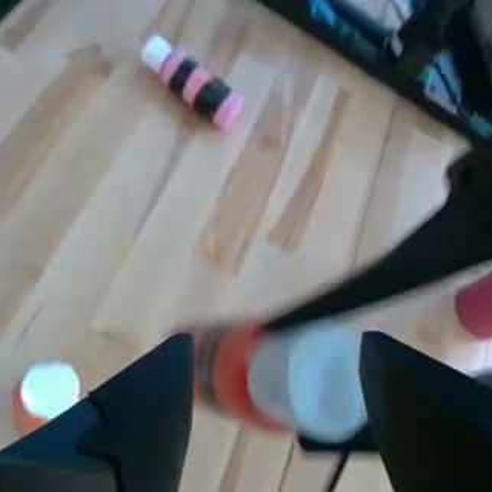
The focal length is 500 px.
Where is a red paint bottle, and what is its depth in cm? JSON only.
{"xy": [202, 89], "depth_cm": 44.3}
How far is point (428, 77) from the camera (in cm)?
58.9
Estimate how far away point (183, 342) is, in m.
0.099
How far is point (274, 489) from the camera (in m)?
0.363
